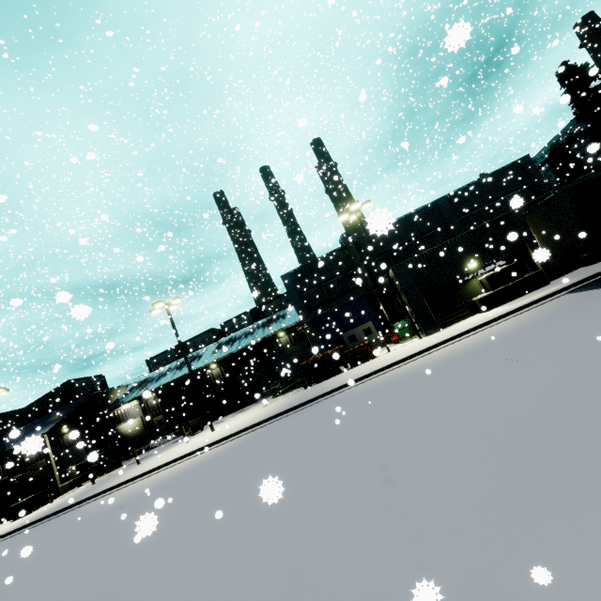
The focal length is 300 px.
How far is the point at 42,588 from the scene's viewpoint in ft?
24.0

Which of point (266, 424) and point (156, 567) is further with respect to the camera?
point (266, 424)

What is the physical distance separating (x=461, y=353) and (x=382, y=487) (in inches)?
331

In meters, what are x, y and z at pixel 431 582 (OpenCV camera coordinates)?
(0.78, 1.68, 1.79)

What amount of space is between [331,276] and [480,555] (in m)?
26.3

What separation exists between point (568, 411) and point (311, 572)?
175 inches

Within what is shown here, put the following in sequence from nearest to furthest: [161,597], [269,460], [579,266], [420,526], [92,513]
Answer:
[420,526], [161,597], [269,460], [92,513], [579,266]

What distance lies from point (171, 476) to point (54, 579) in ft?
20.2

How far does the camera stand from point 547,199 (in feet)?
41.6

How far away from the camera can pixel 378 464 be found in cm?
577

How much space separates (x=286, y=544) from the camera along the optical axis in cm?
459

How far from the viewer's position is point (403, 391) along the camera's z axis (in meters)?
10.1

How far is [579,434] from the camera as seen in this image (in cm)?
402

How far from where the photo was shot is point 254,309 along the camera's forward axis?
4044 centimetres

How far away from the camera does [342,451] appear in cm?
729

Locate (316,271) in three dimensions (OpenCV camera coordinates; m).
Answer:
(1.59, -2.77, 29.08)

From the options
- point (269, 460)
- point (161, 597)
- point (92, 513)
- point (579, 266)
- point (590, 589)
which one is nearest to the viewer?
point (590, 589)

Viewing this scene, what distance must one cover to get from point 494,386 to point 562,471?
3778 mm

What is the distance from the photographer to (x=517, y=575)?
2.60 m

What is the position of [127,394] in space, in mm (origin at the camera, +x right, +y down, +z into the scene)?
(-19981, 10884, 34656)

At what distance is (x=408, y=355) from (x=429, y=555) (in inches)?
493

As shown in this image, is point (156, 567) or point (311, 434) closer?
point (156, 567)

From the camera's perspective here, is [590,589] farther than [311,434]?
No
